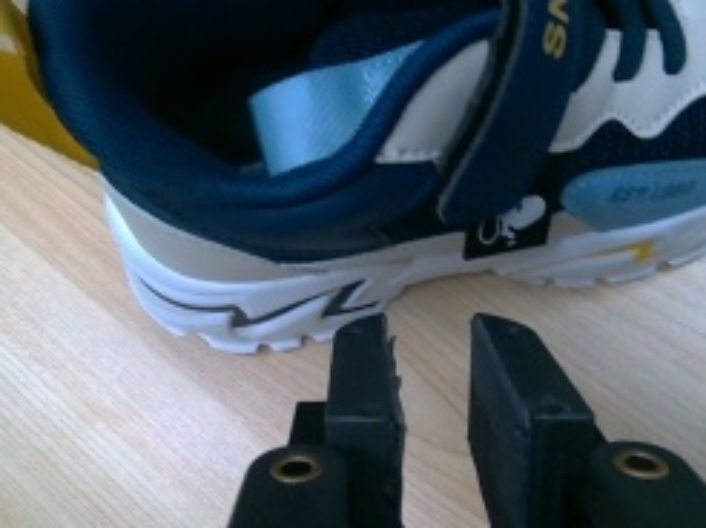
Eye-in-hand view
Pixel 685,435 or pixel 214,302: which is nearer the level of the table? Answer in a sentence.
Pixel 685,435 is lower.
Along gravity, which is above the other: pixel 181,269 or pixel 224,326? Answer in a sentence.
It's pixel 181,269.
